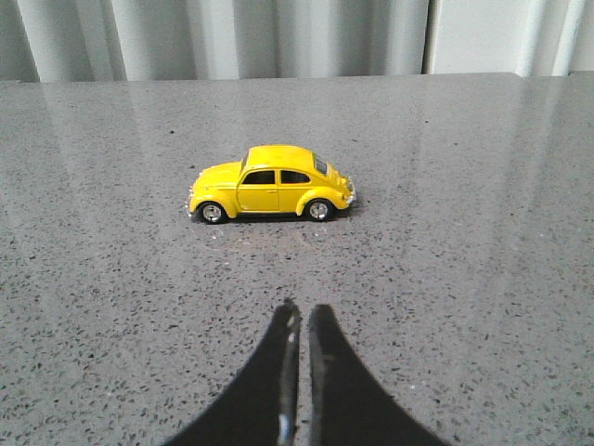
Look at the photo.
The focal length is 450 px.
- Is it the yellow beetle at (271, 184) or the spot at pixel (236, 143) that's farther from the camera?
- The spot at pixel (236, 143)
- The spot at pixel (321, 199) or the spot at pixel (223, 337), farther from camera?
- The spot at pixel (321, 199)
- What is the depth value of the spot at pixel (490, 200)? (in cm) Roughly is fine.
- Approximately 31 cm
- How far would I have to move to get from the yellow beetle at (271, 184) to the spot at pixel (174, 117) in a straight line? (in cm) Roughly is fine.
- Approximately 25 cm
- What's the distance from my viewpoint to the spot at pixel (119, 85)? (in cm) Roughly is fine.
- Approximately 60 cm
- From this vantage point, how far off is the spot at pixel (220, 124)? (in cm) Roughly is fine.
- Approximately 46 cm
